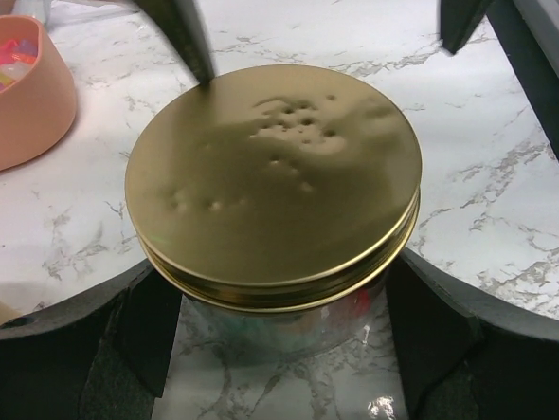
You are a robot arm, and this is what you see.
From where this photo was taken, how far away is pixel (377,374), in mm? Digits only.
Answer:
127
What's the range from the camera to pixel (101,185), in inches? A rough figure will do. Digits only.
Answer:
8
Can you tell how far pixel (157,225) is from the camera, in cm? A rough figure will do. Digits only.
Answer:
9
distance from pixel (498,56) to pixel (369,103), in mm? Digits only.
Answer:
171
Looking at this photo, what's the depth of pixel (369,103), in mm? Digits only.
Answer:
109
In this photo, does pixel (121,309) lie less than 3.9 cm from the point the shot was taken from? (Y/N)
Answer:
N
